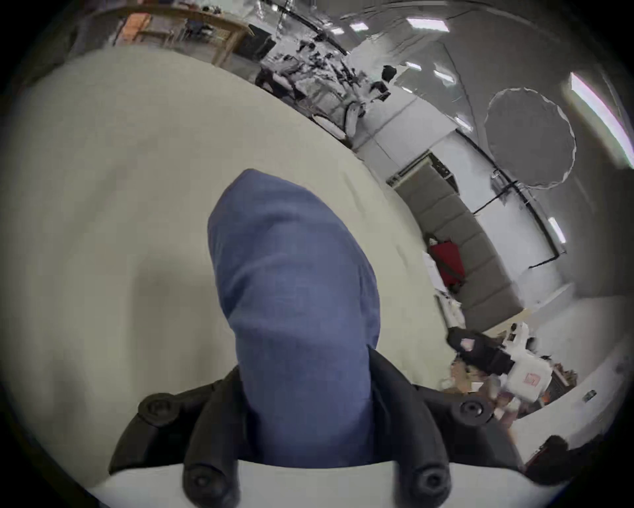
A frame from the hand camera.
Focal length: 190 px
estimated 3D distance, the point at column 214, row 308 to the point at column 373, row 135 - 364.4 cm
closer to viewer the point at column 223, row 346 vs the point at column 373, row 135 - the point at column 223, row 346
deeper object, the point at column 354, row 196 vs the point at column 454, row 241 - the point at column 454, row 241
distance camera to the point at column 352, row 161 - 76.7 cm
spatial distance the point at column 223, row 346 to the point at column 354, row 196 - 45.4 cm
